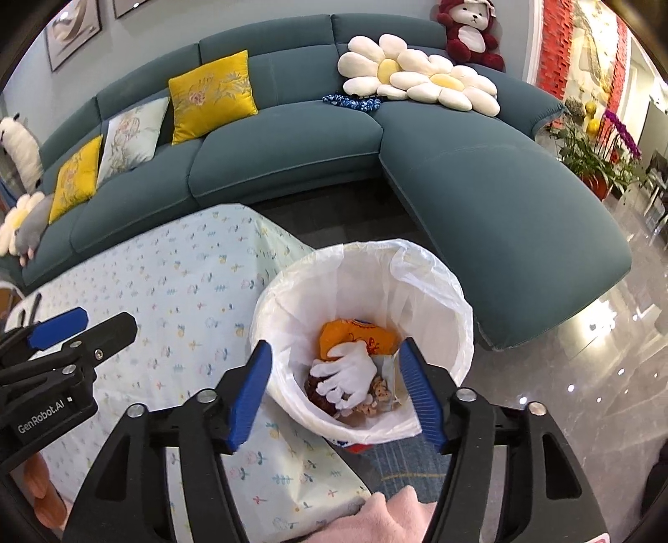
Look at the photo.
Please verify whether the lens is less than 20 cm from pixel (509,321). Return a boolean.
false
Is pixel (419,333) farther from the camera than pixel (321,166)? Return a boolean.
false
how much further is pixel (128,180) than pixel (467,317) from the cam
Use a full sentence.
Depth-wise, pixel (128,180) exceeds pixel (467,317) by 50.1 cm.
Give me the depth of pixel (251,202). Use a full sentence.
Looking through the camera, pixel (251,202) is about 90.7 cm away.
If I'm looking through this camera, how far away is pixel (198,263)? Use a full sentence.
Pixel (198,263) appears at a camera distance of 39.4 cm.
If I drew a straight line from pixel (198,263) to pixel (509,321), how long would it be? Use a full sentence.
The vector from pixel (198,263) to pixel (509,321) has a length of 55.8 cm.
